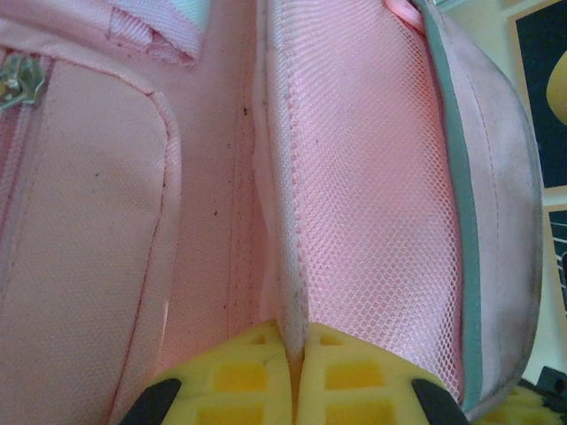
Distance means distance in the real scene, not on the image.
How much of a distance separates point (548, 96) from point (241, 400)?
756 mm

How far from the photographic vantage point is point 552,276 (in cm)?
60.8

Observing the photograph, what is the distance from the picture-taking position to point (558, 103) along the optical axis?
59.3 centimetres

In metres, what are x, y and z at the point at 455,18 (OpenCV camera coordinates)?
(0.346, -0.391, 0.691)

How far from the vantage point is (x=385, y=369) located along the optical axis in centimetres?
6.8

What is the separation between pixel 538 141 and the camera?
2.012 ft

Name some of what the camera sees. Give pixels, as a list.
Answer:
- grey-green strip [458, 204]
- pink mesh panel [372, 195]

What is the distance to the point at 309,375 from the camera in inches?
2.59

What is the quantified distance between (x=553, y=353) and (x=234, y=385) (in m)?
0.762

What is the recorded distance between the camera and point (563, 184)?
59.4 cm

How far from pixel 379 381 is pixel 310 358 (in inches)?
0.56

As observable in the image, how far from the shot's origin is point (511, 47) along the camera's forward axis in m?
0.633

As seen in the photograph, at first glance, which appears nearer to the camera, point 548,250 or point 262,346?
point 262,346

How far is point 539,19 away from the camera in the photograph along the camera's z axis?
0.605 meters

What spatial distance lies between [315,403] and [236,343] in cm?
2.7

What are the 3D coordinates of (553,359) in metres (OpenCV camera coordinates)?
(0.480, 0.255, 0.614)

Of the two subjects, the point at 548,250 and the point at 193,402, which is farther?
the point at 548,250

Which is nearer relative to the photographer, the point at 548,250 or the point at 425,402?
the point at 425,402
